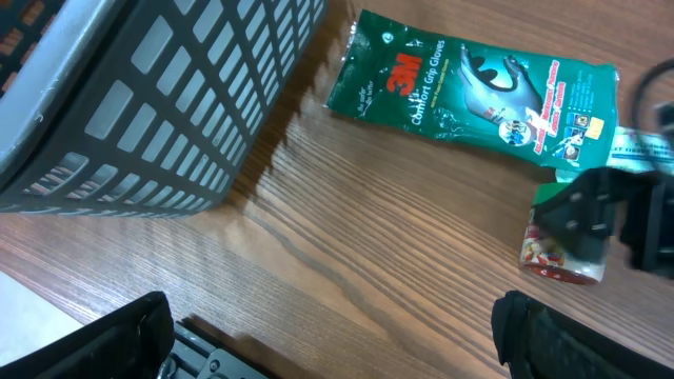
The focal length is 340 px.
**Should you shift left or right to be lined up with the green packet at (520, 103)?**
Right.

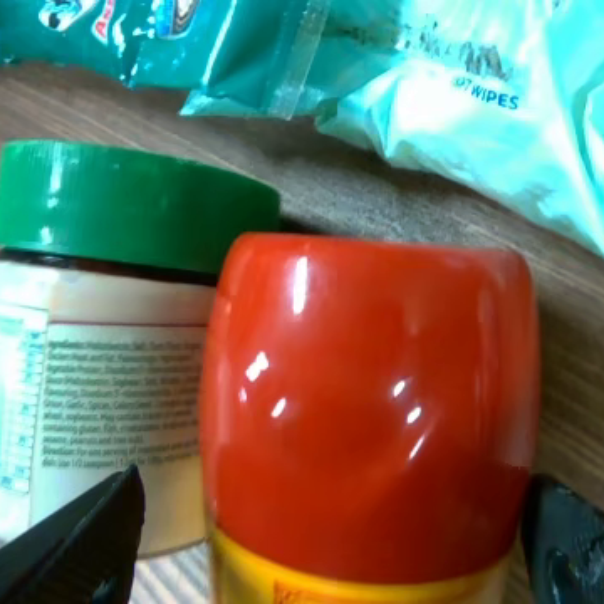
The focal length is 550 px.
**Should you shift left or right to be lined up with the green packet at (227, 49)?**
Left.

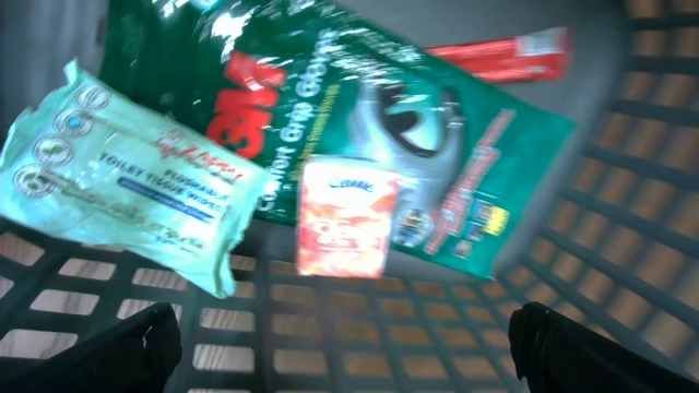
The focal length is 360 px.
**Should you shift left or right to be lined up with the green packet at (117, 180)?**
Left.

